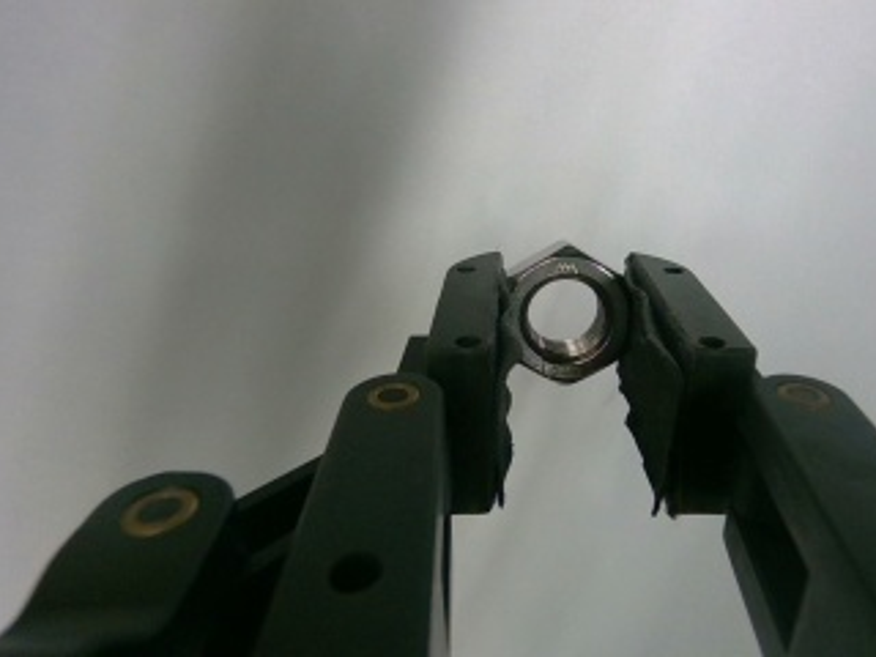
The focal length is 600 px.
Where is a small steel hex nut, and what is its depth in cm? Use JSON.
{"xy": [562, 359], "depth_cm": 9.7}
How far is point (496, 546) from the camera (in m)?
0.16
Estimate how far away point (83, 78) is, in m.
0.13
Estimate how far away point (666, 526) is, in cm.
16.0
